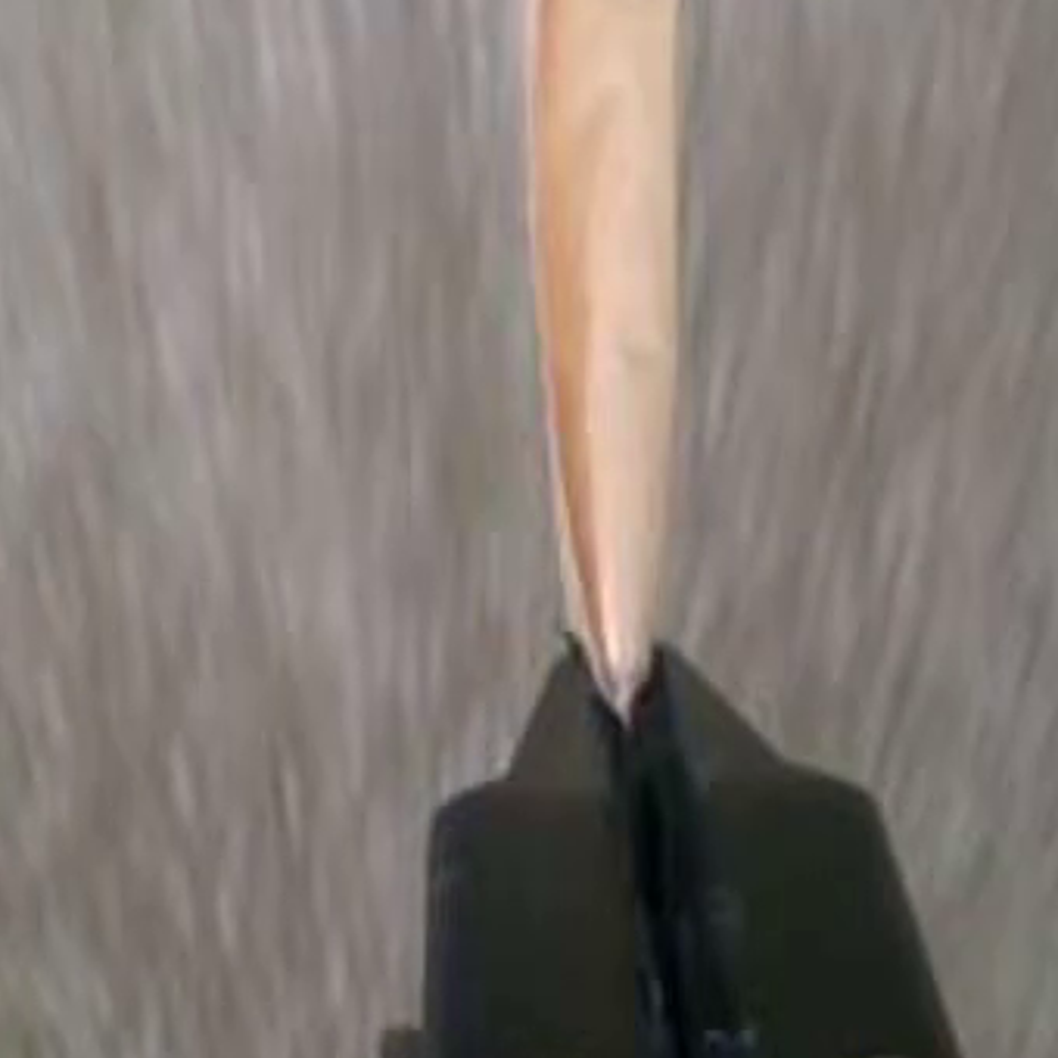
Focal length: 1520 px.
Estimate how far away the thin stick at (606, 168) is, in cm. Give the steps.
Real size ~ 1.5 cm
Opposite edges: (528, 172), (681, 166)
Size in the image = sqrt((681 - 528)**2 + (172 - 166)**2) = 153 px
Distance from the camera = focal length * real size / size in the image = 1520 * 1.5 / 153 = 14.9 cm
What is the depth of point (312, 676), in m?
0.15
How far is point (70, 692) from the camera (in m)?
0.15
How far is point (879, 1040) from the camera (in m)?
0.10
